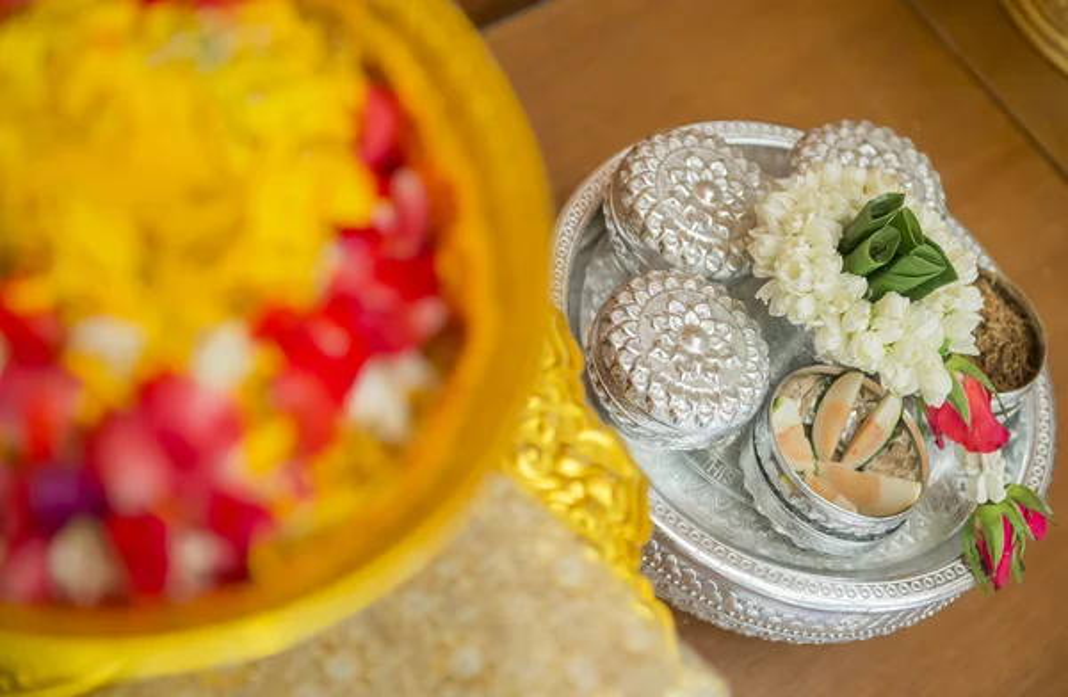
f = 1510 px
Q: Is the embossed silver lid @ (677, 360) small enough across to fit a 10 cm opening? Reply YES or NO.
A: YES.
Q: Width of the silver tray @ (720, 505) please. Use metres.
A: Roughly 0.254 m.
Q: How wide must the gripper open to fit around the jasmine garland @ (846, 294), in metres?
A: Best guess: 0.081 m.
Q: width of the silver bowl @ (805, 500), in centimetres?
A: It measures about 8.6 cm.
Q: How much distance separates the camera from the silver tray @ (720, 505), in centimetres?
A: 71.2 cm from the camera.
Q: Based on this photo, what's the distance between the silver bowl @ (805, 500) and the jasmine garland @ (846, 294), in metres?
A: They're about 0.098 m apart.
